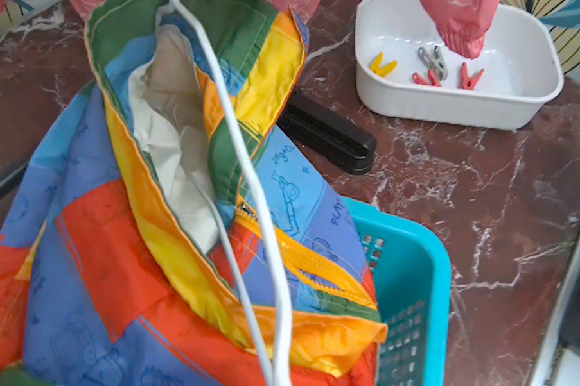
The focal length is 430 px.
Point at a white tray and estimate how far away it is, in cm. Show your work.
Location: (520, 83)
Opposite edges: (355, 48), (562, 75)
Size in pixels = sqrt((562 - 355)^2 + (75 - 48)^2) = 209 px
Physical size ≈ 25.3 cm
Distance from the camera = focal length * physical size / size in pixels = 430 * 25.3 / 209 = 52.1 cm
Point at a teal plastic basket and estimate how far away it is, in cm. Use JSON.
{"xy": [409, 261], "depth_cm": 34.4}
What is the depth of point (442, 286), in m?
0.31
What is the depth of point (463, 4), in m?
0.39
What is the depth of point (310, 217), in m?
0.29
